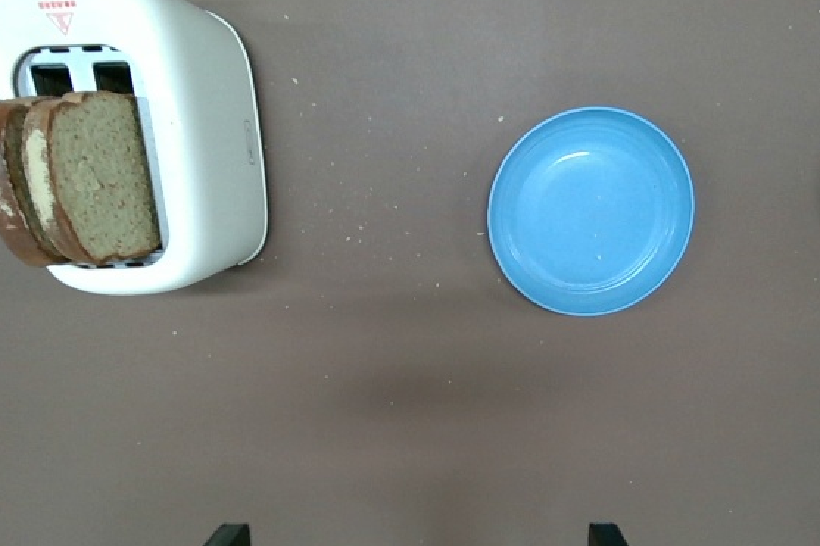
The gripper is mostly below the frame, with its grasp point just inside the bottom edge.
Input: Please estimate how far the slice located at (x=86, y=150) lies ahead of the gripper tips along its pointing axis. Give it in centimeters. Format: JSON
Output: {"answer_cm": 20.4}
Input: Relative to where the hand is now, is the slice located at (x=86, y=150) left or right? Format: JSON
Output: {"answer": "left"}
